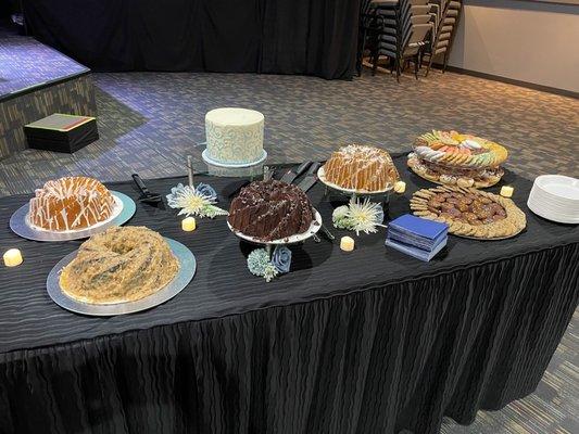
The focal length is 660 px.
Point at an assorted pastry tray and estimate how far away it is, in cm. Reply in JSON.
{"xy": [457, 160], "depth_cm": 210.3}
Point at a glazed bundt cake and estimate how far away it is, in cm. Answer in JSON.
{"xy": [120, 266], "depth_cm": 153.1}
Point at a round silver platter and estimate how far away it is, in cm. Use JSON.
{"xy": [126, 306], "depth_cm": 151.1}
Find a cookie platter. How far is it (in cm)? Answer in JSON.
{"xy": [469, 212], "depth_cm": 191.6}
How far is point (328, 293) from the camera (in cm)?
160.7
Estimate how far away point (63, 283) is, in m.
1.55
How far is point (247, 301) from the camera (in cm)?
156.7
